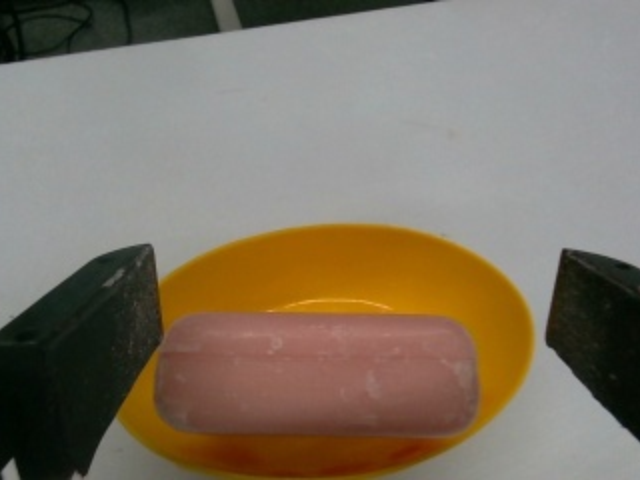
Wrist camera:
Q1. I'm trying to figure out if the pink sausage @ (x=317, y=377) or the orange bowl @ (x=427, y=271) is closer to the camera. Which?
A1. The pink sausage

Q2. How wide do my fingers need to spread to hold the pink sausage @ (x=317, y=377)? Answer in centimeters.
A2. 3 cm

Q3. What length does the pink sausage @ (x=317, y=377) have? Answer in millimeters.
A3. 74 mm

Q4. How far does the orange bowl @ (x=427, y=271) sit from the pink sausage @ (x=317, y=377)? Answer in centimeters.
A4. 7 cm

